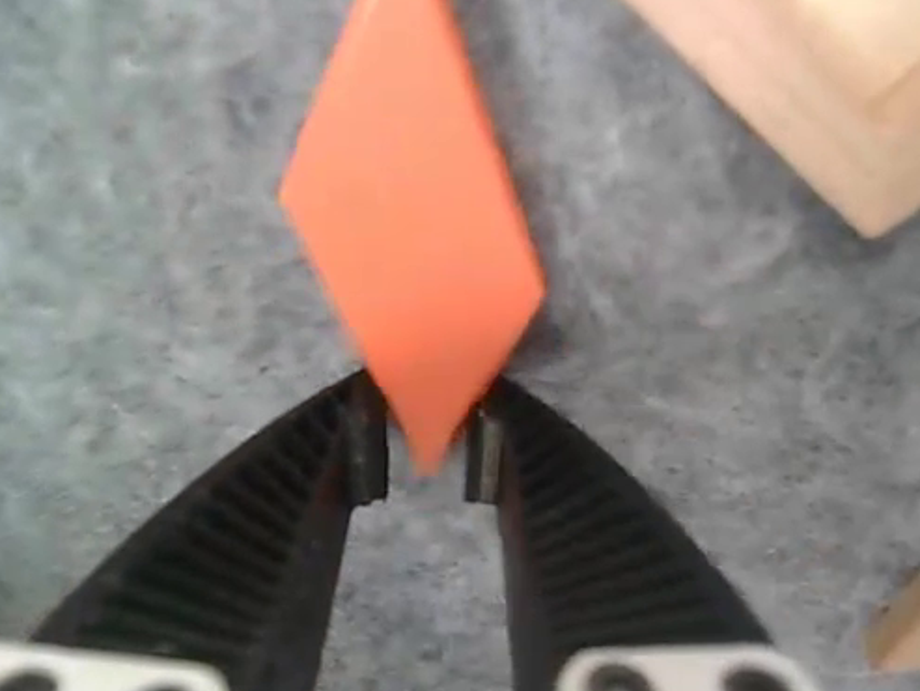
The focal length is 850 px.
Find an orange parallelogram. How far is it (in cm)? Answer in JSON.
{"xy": [411, 249], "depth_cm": 9.9}
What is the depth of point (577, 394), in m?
0.119
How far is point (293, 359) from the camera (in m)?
0.118
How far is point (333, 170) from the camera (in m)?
0.096
